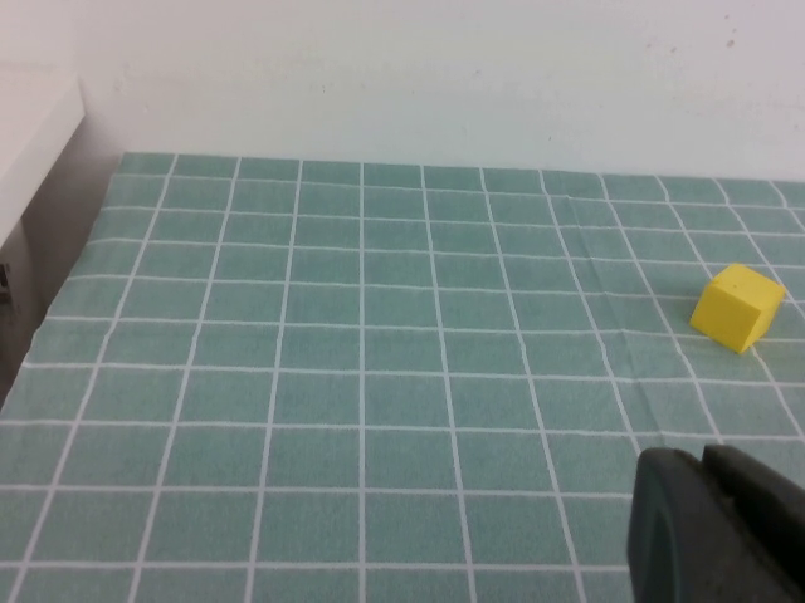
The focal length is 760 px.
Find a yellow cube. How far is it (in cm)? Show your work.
Pixel: (736, 308)
Edges: (719, 342), (754, 272)
Span in the image = sqrt((754 - 719)^2 + (342 - 272)^2) = 78 px
Real span ≈ 4.8 cm
Distance = focal length * real span / span in the image = 760 * 4.8 / 78 = 46.8 cm
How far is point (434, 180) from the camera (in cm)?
61.5
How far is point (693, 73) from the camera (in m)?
0.60
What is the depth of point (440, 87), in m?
0.60
